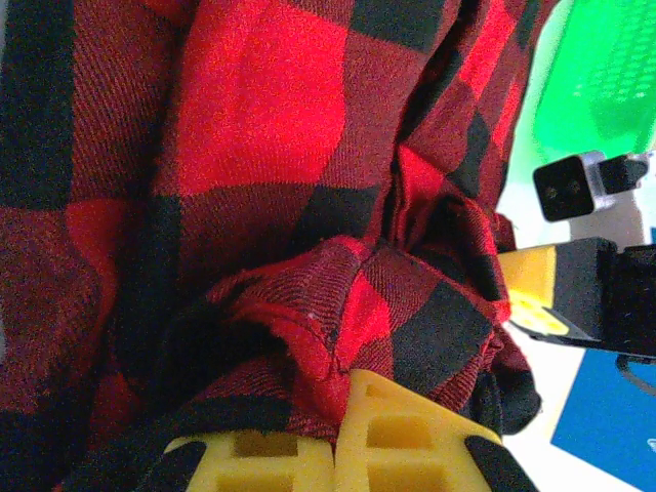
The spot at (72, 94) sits 72 millimeters from the camera.
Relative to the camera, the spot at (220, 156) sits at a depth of 86 millimeters.
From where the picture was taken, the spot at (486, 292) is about 157 millimeters away.
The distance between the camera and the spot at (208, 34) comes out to 80 millimeters.
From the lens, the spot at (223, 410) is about 66 millimeters away.
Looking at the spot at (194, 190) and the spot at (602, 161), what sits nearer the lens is the spot at (194, 190).
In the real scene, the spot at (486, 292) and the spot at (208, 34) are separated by 130 millimeters, point to point.
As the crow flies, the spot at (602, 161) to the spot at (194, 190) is 270 millimeters.
